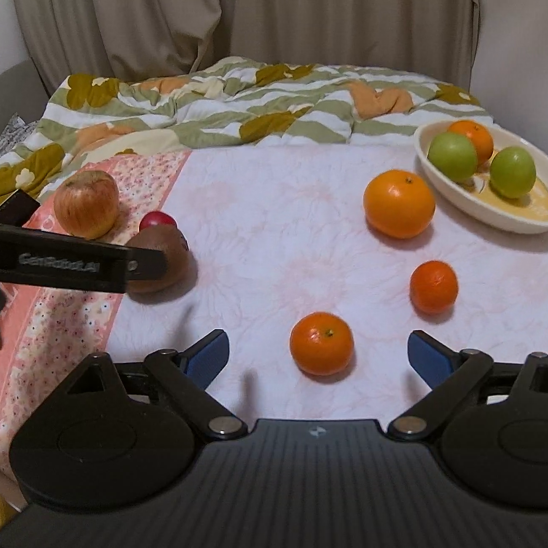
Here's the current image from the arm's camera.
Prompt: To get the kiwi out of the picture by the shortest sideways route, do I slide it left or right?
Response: left

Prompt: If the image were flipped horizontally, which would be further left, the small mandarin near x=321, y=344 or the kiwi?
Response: the small mandarin

